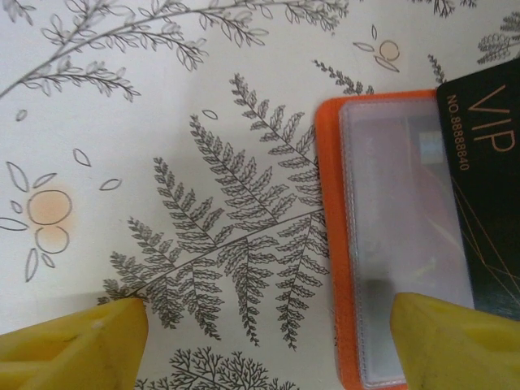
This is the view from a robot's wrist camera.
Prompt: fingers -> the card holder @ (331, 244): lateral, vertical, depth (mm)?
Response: Right: 21 mm / up: 11 mm / forward: 18 mm.

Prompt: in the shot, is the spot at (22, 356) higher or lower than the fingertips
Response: Lower.

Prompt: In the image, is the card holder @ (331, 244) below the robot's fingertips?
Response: No.

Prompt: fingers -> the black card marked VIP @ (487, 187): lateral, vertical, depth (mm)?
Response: Right: 68 mm / up: 32 mm / forward: 20 mm.

